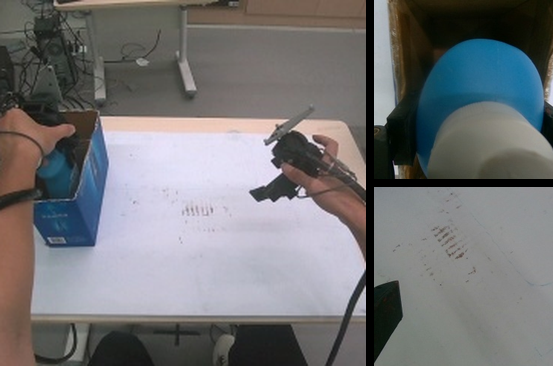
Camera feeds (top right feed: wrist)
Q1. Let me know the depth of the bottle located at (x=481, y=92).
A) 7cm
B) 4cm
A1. A) 7cm

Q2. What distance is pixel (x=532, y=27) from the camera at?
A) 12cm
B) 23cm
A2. A) 12cm

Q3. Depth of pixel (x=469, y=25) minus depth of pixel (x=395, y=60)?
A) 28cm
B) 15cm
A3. B) 15cm

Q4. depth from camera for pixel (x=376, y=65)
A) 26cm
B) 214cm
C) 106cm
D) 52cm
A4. A) 26cm

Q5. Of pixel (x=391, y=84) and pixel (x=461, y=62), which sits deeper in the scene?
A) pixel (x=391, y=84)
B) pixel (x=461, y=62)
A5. A) pixel (x=391, y=84)

